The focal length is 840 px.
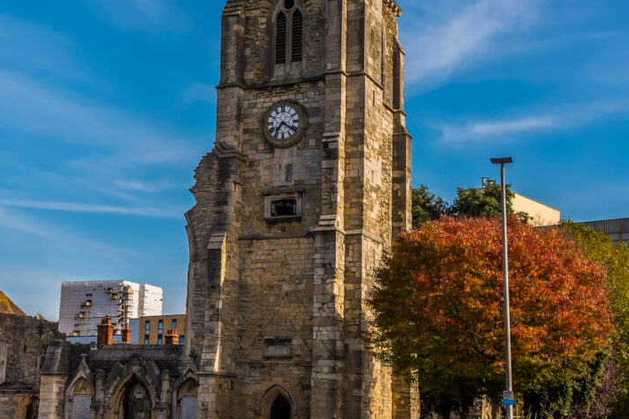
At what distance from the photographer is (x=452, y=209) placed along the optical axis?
2012 inches

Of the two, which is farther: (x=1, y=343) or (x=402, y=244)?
(x=1, y=343)

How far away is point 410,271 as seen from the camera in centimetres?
3099

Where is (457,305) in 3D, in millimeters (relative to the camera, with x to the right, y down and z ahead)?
(4734, 3204, 28274)

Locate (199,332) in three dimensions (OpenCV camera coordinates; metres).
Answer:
(-5.09, 5.44, 37.04)

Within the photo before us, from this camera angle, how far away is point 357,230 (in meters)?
35.6

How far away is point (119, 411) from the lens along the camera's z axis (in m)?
36.6

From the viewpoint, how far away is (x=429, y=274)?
29.3 m

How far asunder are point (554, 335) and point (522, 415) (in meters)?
8.63

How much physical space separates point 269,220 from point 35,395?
13.5m

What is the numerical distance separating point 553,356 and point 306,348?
1047 centimetres

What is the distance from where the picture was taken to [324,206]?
35.5m

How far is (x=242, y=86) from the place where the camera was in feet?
127

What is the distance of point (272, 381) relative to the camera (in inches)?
1385

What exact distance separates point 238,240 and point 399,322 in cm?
946

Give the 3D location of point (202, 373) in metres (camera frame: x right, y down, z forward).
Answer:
(-4.60, 6.71, 34.32)

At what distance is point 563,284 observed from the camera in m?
28.5

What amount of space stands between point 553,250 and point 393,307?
6.09 meters

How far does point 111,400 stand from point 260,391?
22.2 feet

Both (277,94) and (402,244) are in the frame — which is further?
(277,94)
